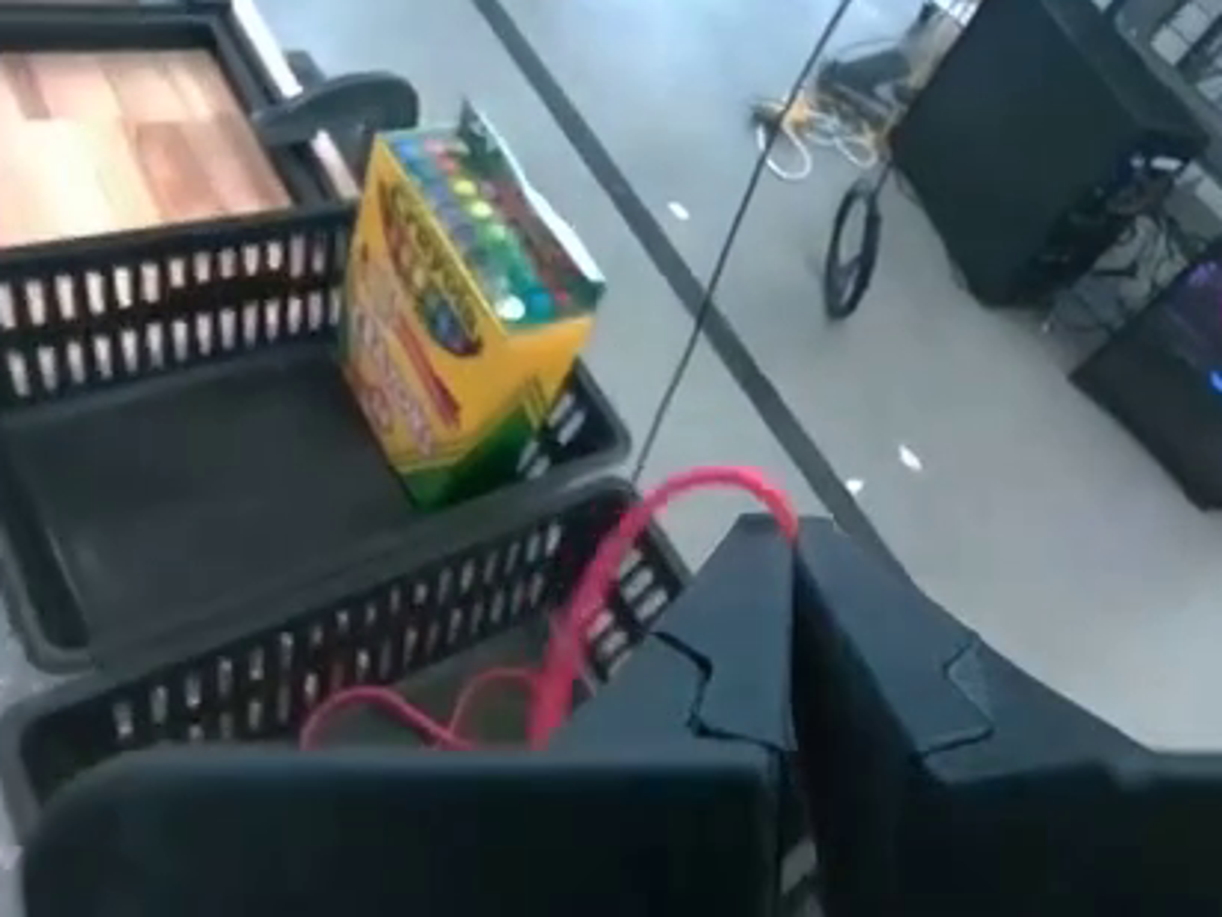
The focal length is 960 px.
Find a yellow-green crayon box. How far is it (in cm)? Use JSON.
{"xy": [473, 280], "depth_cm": 24.0}
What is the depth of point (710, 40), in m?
2.64
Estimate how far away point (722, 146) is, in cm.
233.0
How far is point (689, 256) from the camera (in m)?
2.02
